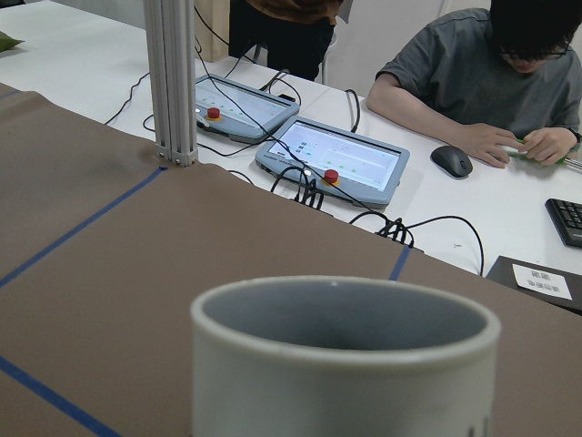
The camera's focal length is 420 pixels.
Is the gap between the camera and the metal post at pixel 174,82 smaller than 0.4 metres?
No
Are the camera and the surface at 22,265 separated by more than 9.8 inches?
Yes
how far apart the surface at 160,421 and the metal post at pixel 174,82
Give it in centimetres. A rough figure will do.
44
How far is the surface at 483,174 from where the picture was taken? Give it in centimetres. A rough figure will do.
99
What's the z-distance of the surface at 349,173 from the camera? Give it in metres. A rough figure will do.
0.88
